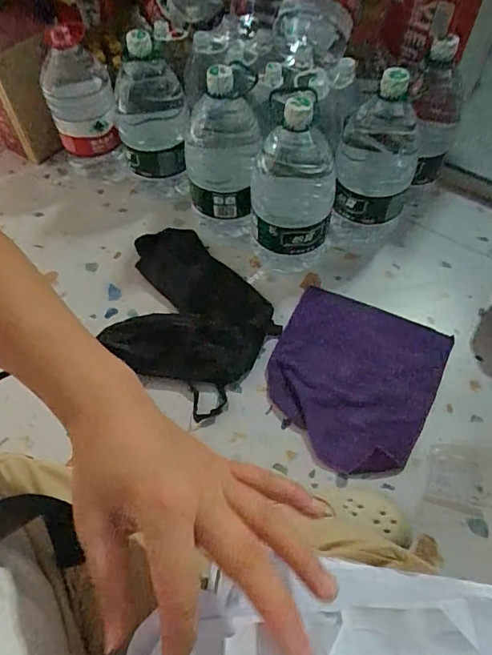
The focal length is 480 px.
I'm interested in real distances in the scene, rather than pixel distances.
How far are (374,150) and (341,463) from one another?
24.97 inches

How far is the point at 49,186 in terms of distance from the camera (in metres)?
1.210

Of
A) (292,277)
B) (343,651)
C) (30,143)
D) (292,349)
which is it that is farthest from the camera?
(30,143)

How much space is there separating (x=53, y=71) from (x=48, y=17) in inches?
3.96

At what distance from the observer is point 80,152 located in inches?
45.20

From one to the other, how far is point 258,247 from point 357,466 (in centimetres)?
48.5

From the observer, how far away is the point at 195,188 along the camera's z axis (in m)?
1.019

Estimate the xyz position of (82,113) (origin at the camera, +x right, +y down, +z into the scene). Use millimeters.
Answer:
(-359, -473, 1059)

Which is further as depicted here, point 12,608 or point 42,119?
point 42,119

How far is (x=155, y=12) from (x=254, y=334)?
746 mm

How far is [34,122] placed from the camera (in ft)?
3.599

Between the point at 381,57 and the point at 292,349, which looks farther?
the point at 381,57

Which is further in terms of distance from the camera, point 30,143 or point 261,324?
point 30,143

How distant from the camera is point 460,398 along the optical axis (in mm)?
877

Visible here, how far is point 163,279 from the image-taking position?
1036 mm

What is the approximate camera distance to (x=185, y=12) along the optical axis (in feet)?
3.549

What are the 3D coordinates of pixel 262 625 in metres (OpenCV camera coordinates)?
(0.008, 0.139, 0.224)

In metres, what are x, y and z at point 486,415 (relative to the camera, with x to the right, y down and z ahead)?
(0.428, 0.157, 0.854)

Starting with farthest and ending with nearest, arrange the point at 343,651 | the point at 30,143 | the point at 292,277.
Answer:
1. the point at 30,143
2. the point at 292,277
3. the point at 343,651

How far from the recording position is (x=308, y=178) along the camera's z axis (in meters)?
1.006

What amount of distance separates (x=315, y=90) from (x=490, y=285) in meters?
0.536

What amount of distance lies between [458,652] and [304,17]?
970mm

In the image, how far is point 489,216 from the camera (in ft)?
3.518
